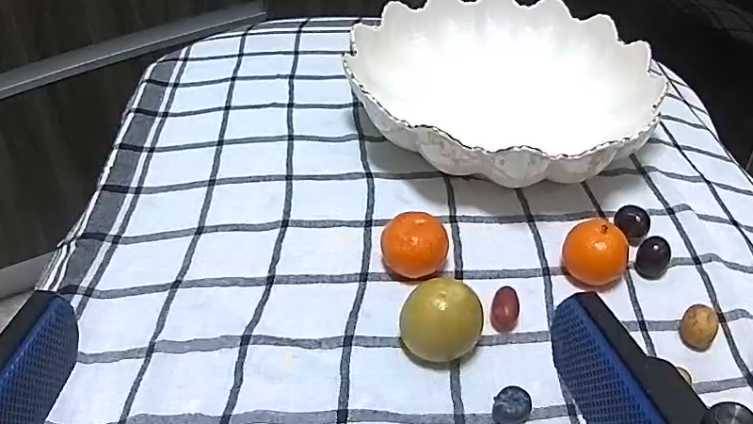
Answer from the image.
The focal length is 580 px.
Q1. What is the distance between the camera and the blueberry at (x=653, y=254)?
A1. 33.6 cm

